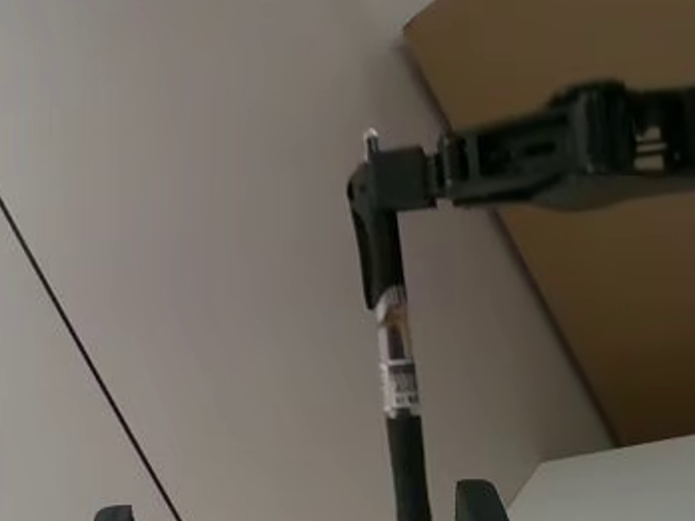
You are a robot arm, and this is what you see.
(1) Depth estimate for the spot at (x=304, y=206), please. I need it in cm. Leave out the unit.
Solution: 75.5
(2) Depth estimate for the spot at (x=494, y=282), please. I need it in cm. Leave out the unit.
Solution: 91.9
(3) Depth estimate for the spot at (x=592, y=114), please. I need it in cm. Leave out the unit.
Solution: 21.4
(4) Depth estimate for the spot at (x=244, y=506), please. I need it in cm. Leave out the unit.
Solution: 60.3
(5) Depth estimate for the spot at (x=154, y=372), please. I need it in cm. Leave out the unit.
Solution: 58.7
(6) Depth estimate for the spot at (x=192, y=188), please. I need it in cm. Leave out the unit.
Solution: 66.7
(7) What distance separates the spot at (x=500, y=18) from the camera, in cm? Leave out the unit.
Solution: 85.4
